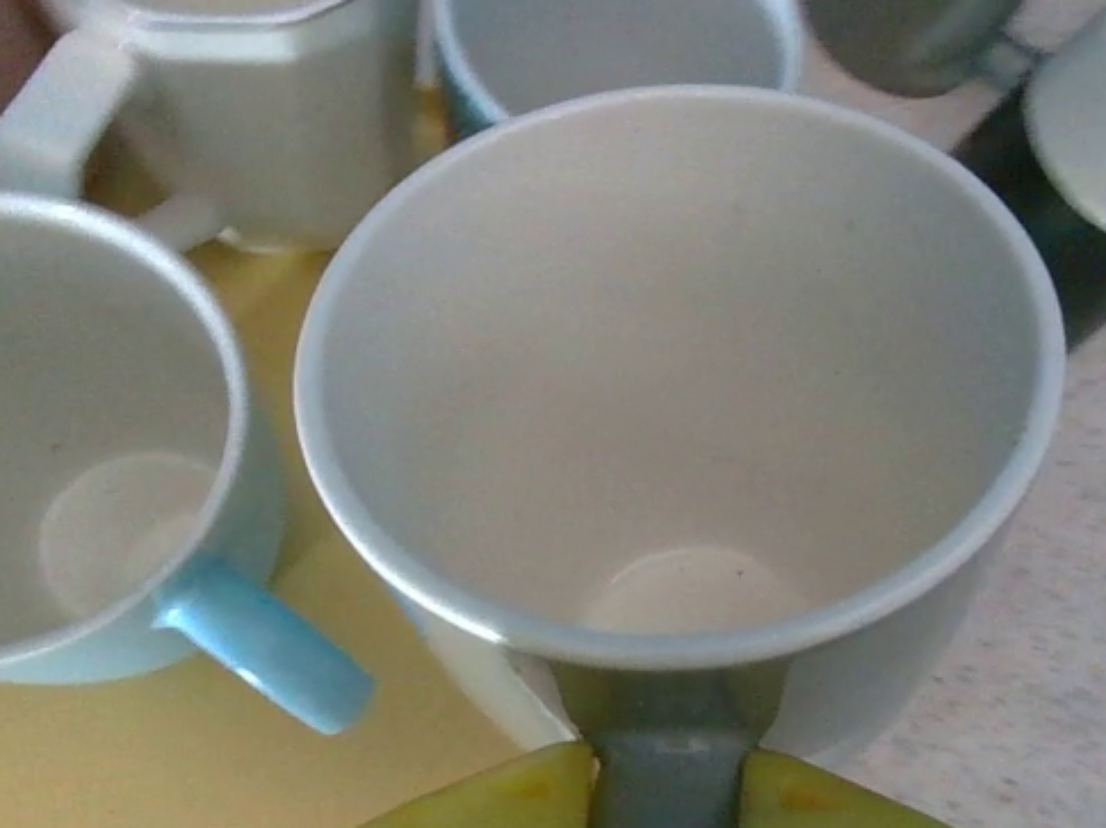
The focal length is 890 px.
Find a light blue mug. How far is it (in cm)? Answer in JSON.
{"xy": [108, 502], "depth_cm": 23.3}
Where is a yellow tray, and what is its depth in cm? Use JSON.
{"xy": [96, 815], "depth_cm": 21.6}
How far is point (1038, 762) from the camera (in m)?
0.28
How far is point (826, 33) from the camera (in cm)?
33.9
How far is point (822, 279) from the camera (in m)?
0.13
